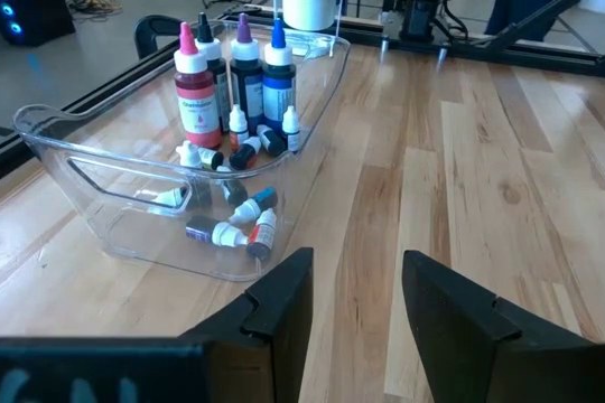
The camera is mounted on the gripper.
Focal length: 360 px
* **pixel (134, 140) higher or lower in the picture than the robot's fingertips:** Higher
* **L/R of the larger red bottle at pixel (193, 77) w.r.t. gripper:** Left
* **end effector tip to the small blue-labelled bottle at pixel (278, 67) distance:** 29.7 cm
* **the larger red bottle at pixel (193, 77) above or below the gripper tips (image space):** Above
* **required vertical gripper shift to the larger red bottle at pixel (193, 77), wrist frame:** Up: 5.2 cm
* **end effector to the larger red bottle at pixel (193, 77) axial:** 25.4 cm
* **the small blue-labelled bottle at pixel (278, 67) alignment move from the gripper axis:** Left: 6.4 cm, up: 6.1 cm
